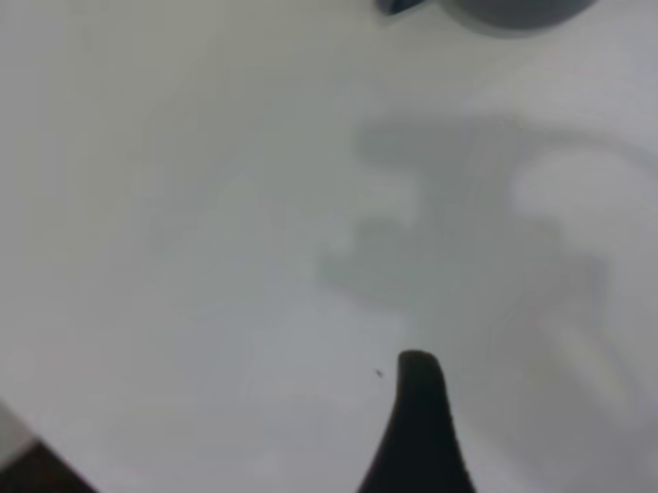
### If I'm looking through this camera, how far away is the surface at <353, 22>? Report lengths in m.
0.362 m.

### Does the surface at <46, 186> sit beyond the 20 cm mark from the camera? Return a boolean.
True

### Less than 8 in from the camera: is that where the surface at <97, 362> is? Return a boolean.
False

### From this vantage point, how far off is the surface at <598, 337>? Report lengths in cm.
36.5 cm.

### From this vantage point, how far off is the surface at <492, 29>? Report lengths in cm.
34.6 cm.

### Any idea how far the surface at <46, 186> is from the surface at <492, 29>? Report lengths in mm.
300 mm.

